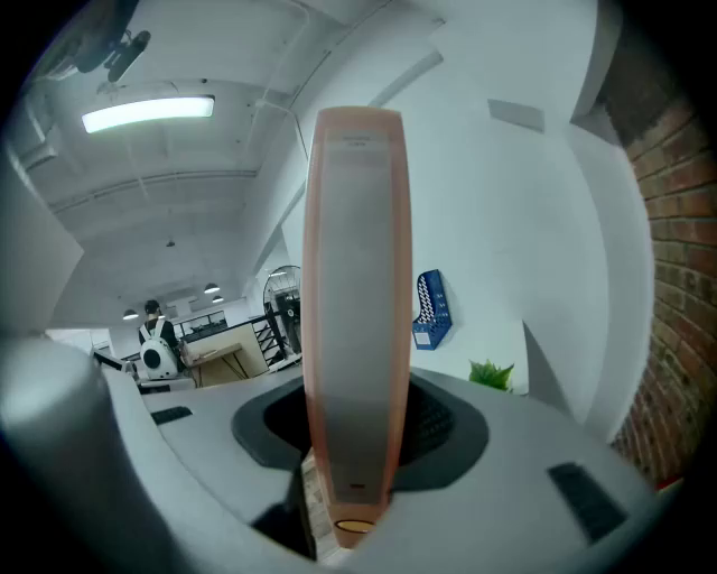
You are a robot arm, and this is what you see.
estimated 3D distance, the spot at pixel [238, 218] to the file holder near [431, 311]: 467 cm.
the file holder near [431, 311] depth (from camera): 83 cm.
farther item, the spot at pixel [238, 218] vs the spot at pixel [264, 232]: The spot at pixel [238, 218].
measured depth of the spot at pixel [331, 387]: 7 cm.
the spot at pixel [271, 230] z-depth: 226 cm.
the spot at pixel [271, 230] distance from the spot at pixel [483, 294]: 257 cm.
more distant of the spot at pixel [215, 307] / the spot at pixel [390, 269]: The spot at pixel [215, 307].
